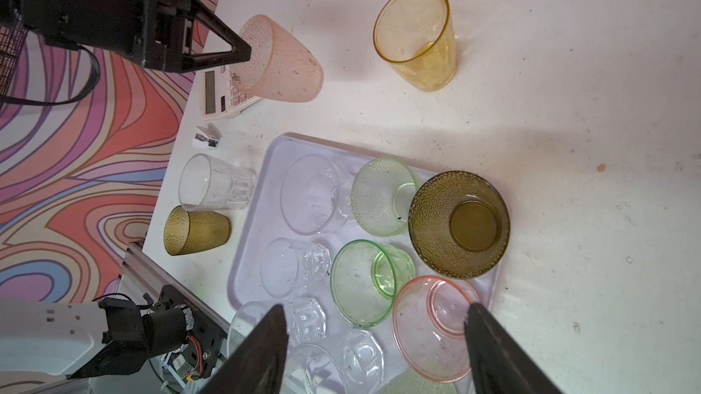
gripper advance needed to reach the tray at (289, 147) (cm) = 35.4
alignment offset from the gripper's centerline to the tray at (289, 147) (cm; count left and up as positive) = +13.3, -9.2
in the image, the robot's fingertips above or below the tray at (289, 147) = below
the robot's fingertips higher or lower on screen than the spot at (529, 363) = higher
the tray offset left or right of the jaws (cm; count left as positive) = +13.3
